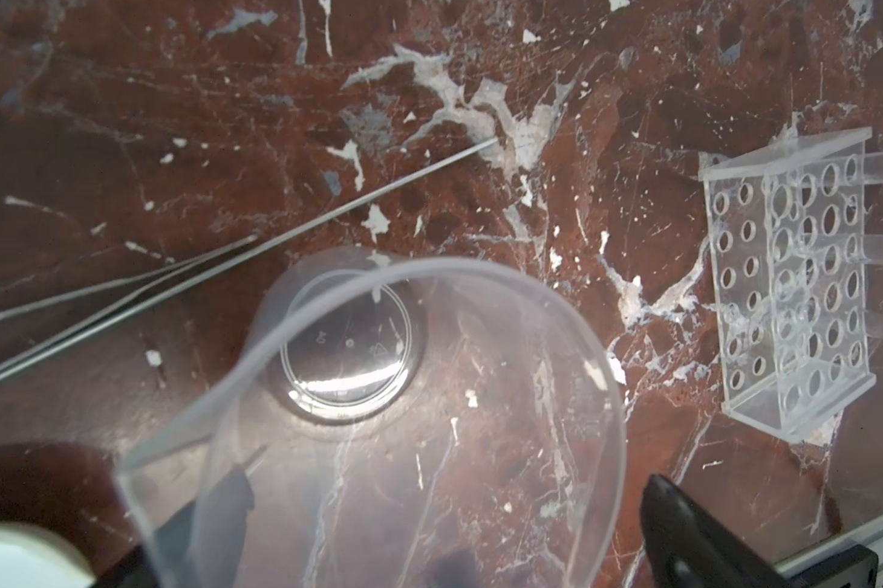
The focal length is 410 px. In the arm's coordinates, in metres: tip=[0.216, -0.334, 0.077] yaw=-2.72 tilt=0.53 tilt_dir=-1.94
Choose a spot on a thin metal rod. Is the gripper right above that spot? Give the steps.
Thin metal rod: pixel (101, 321)
Going straight down, the gripper lands at: (368, 392)
Error right in the image ~ -0.081 m
Error up in the image ~ 0.033 m
Image right, in the arm's axes = (cos(yaw), sin(yaw)) = (cos(-2.72), sin(-2.72)) = (-0.912, -0.409)
Image up, in the arm's axes = (-sin(yaw), cos(yaw)) = (0.409, -0.912)
Move = error right * image right + error up * image up = -0.081 * (-0.912, -0.409) + 0.033 * (0.409, -0.912) = (0.087, 0.003) m
Target = tip + move = (0.216, -0.334) + (0.087, 0.003) = (0.303, -0.331) m
Distance to move = sqrt(0.087**2 + 0.003**2) = 0.087 m
Lined up (within 0.02 m)? 0.087 >= 0.02, so no
